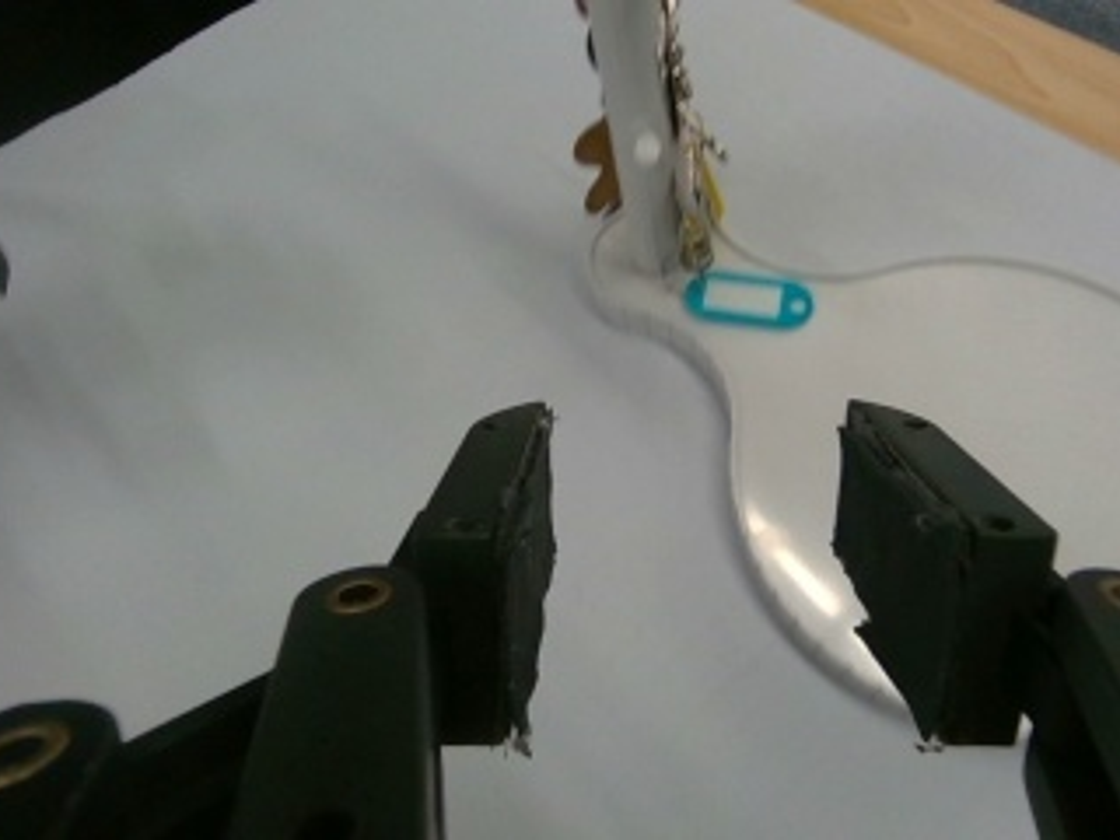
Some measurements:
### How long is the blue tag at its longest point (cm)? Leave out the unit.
4.8

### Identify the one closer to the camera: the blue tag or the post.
post

